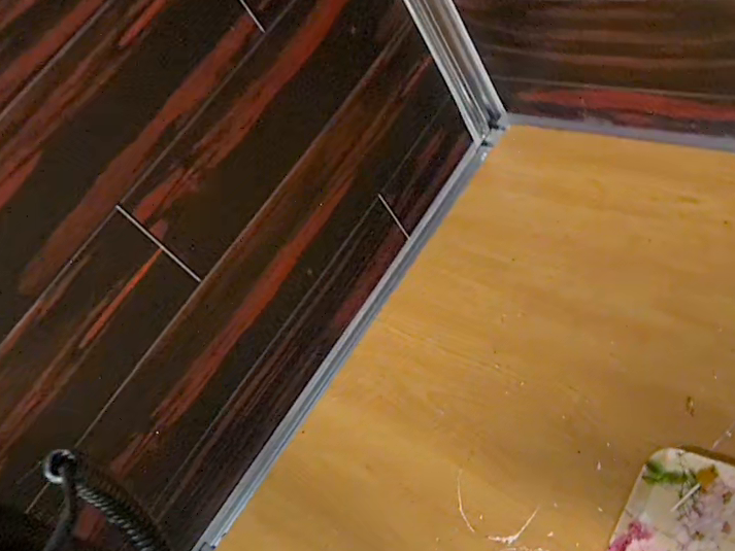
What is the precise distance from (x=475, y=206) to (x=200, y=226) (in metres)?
0.32

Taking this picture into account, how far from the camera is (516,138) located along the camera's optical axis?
2.964 feet

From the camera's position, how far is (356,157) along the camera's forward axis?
2.943 ft

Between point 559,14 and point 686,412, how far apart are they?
1.428 feet

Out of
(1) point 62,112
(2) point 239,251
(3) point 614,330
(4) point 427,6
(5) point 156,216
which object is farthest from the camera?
(4) point 427,6

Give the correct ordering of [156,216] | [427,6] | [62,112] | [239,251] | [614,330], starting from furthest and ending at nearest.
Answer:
[427,6]
[239,251]
[156,216]
[62,112]
[614,330]

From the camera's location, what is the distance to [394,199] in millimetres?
946

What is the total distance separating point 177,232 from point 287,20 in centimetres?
24.1

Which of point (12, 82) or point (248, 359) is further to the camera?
point (248, 359)

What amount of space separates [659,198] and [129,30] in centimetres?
53.1

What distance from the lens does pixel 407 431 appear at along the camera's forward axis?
0.71m

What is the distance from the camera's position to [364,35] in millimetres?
873

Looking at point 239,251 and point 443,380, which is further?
point 239,251

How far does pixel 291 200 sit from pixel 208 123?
0.12 meters

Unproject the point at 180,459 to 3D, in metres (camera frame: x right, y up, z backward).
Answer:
(-0.204, -0.201, -0.822)

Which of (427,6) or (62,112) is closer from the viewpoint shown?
(62,112)

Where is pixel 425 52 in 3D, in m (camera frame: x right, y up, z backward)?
(0.085, 0.261, -0.935)

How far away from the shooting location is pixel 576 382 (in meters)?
0.63

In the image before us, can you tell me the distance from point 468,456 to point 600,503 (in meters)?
0.14

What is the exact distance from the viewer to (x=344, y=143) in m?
0.88

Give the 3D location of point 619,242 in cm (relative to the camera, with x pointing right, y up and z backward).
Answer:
(26.7, 3.2, -70.1)

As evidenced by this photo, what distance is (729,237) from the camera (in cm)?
62.6

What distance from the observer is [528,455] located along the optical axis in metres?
0.61
